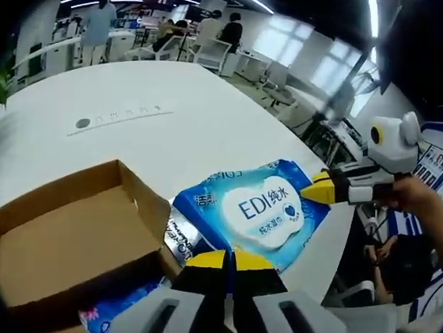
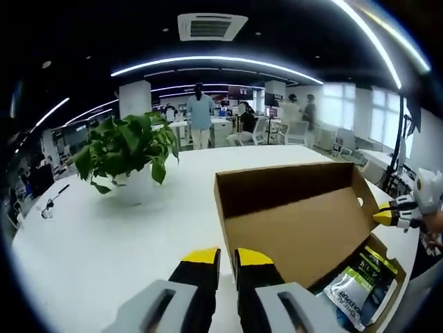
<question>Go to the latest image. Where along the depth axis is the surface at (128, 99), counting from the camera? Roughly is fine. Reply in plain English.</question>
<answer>3640 mm.</answer>
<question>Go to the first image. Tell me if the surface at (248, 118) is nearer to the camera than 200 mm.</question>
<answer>No</answer>
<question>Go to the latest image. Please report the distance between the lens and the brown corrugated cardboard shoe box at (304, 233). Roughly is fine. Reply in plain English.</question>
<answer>I'd say 168 mm.</answer>
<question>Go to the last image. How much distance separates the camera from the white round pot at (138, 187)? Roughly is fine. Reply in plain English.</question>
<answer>The white round pot at (138, 187) sits about 393 mm away.</answer>
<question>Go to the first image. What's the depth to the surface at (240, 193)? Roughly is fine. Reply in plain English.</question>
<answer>I'd estimate 158 mm.</answer>
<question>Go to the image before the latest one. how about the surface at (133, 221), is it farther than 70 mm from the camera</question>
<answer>Yes</answer>
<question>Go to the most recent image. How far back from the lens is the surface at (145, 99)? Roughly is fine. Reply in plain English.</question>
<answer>Maybe 4046 mm.</answer>
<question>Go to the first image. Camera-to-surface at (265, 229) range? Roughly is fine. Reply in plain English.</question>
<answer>The depth is 141 mm.</answer>
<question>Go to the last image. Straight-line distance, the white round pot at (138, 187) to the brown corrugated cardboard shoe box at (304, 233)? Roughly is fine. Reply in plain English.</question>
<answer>Somewhere around 448 mm.</answer>
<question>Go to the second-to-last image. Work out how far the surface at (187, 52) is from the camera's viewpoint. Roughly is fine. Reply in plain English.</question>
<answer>Roughly 2210 mm from the viewpoint.</answer>
